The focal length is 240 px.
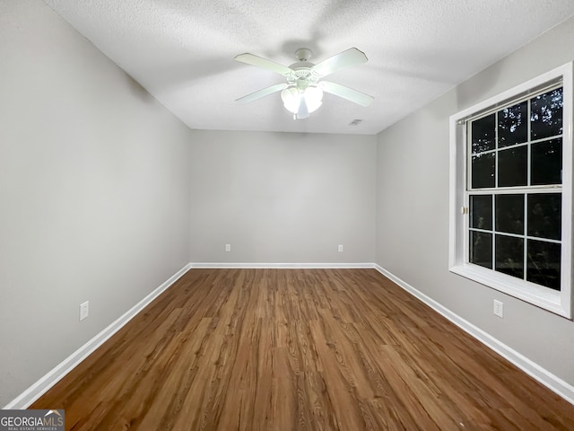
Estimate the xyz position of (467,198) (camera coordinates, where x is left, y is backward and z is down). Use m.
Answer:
(-1.84, -2.47, -0.17)

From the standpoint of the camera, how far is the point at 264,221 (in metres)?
4.31

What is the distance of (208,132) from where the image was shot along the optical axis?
165 inches

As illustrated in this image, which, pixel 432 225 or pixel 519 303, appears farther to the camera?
pixel 432 225

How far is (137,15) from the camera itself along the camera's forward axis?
1.59 meters

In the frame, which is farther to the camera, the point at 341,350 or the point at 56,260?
the point at 341,350

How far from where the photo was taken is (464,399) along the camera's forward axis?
1.46 meters

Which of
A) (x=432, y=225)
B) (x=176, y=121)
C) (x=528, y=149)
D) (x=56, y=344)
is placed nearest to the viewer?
(x=56, y=344)

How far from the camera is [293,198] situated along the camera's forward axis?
14.2 ft

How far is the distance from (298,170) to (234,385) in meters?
3.39

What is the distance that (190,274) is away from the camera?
3.92 metres

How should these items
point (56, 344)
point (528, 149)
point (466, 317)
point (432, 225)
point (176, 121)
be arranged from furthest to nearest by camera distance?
point (176, 121), point (432, 225), point (466, 317), point (528, 149), point (56, 344)

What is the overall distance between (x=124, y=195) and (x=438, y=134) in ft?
11.0

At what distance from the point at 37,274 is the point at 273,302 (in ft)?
6.74

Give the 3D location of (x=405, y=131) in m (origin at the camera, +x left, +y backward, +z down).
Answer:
(-1.68, -3.43, -1.19)

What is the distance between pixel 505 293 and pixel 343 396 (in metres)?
1.52

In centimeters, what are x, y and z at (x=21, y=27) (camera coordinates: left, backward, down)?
(147, -135, -104)

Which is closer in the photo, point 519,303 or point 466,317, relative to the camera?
point 519,303

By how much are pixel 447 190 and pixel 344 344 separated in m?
1.90

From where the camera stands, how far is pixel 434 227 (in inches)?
110

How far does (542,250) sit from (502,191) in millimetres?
546

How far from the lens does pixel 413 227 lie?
128 inches

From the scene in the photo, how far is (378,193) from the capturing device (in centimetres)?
435
